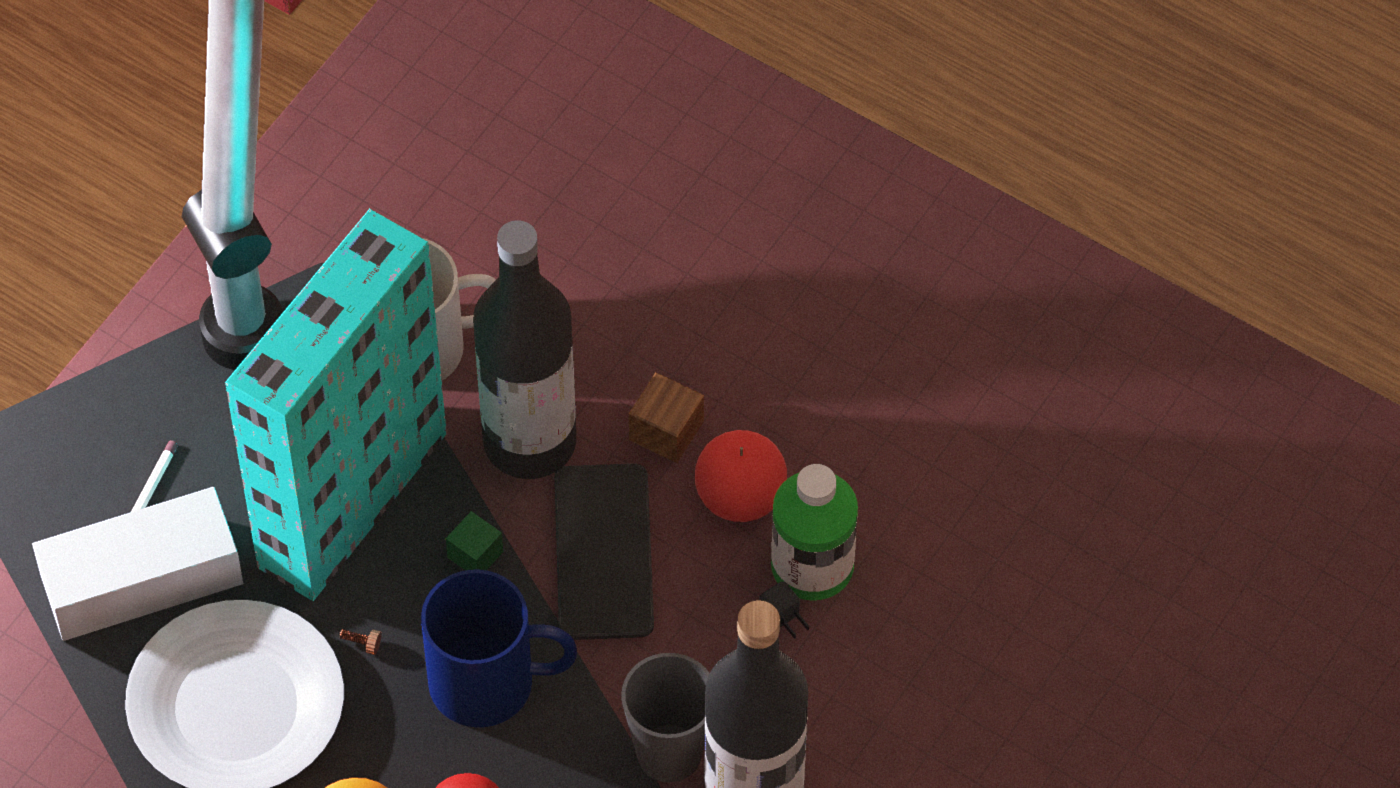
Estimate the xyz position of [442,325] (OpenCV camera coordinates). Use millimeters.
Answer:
(-206, -55, 3573)

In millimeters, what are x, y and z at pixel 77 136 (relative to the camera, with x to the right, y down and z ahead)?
(-666, -276, 4780)

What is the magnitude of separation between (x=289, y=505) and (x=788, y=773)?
435mm

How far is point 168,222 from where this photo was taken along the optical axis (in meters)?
4.724

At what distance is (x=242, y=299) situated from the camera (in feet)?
11.731

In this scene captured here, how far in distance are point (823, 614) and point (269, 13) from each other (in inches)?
61.49

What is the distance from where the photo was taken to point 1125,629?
352.5cm

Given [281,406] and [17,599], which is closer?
[281,406]

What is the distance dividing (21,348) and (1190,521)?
1540mm

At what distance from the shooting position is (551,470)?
11.782ft

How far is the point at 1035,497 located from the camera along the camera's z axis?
358.6cm

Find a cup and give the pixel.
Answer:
(666, 714)

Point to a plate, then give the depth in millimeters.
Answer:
[234, 696], 3489 millimeters

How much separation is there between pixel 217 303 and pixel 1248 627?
863 mm

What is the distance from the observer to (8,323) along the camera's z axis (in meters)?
4.660

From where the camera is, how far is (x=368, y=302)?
10.950 ft

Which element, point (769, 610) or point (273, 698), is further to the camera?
point (273, 698)

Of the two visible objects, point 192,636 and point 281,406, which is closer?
point 281,406

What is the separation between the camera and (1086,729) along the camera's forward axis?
3480 millimetres
